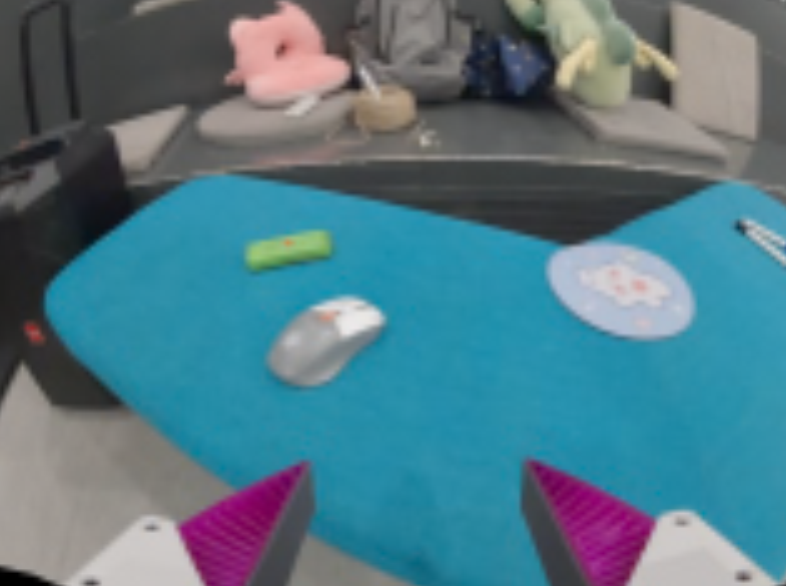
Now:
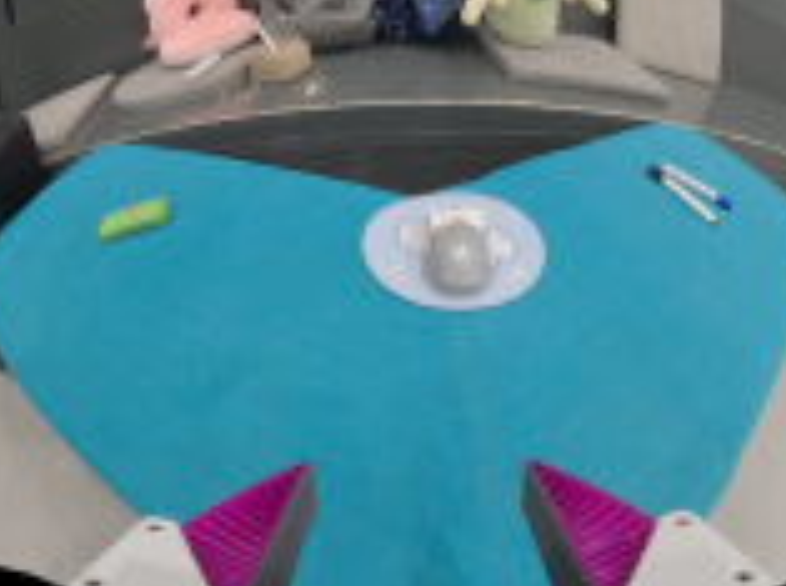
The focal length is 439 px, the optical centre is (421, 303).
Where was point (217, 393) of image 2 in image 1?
[459, 420]
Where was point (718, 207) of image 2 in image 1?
out of view
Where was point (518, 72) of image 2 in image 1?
[606, 134]
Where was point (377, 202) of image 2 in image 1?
[545, 252]
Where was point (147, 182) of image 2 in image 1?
[287, 214]
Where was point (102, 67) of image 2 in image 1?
[174, 99]
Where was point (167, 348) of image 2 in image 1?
[383, 379]
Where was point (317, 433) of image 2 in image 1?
[570, 448]
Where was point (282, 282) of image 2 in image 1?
[488, 317]
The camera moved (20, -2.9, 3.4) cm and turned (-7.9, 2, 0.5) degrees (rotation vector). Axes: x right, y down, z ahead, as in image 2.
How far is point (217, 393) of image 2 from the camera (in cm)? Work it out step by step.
Match in image 1: (459, 420)
Lens distortion: too large to triangulate
Estimated depth: about 35.1 cm
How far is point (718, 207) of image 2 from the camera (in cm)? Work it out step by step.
Match in image 1: out of view, so can't triangulate
Estimated depth: about 58.9 cm
